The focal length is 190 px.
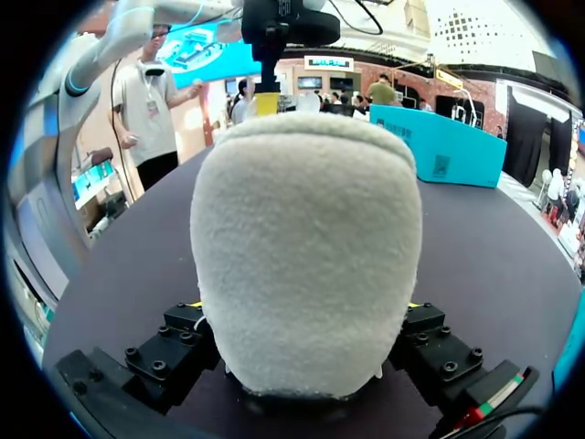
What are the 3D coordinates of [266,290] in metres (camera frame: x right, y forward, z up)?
(-0.010, 0.046, -0.017)

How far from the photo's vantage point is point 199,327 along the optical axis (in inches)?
2.41

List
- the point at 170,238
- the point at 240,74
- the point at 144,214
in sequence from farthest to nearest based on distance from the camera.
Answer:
1. the point at 240,74
2. the point at 144,214
3. the point at 170,238

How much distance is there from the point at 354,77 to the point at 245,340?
6945mm

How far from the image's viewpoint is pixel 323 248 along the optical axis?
0.146 ft

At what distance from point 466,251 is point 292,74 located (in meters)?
6.73

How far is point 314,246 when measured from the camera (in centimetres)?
4.5

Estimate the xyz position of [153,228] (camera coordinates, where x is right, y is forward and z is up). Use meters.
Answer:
(-0.231, 0.226, -0.005)

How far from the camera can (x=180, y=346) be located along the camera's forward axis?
5.0 centimetres

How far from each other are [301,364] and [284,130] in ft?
0.22

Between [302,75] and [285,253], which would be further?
[302,75]

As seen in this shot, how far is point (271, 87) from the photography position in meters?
0.14

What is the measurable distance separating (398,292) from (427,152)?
0.37m

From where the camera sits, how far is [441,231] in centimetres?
19.9

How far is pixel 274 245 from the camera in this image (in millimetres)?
45

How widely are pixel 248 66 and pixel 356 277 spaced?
5.042 feet

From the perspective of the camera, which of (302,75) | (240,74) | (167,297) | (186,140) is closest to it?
(167,297)

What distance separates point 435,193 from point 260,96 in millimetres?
316

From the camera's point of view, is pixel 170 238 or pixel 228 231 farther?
pixel 170 238

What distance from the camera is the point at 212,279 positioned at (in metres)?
0.05

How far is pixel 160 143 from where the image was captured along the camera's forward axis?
2.605 feet

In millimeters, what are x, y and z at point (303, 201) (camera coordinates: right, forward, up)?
(0, 43, 5)

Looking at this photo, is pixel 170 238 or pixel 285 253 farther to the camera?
pixel 170 238
